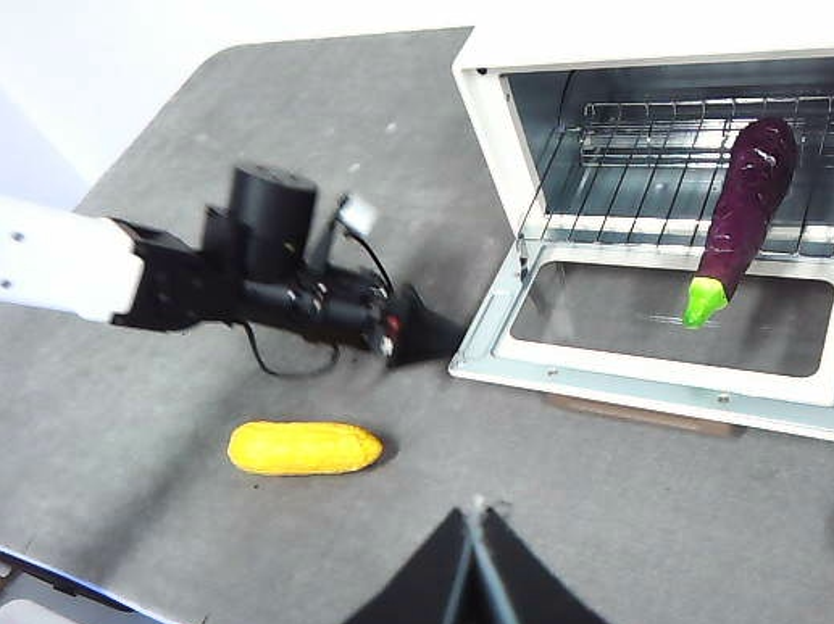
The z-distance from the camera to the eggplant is 48.1 cm.
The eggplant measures 3.5 cm across.
